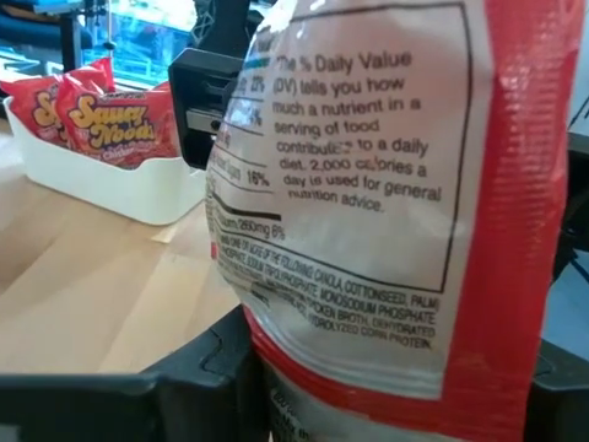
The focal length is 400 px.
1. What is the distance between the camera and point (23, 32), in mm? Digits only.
2122
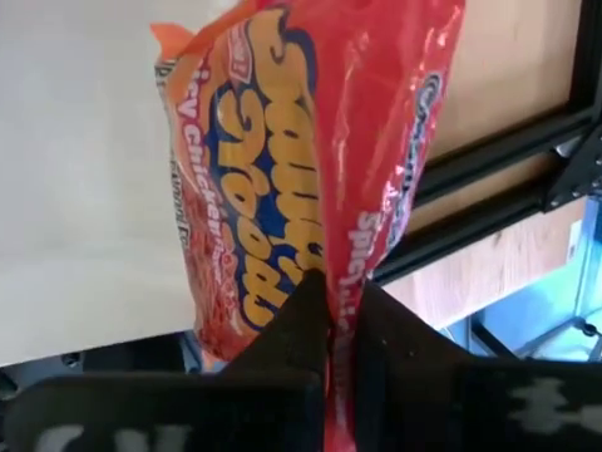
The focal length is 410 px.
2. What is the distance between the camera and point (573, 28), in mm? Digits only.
283
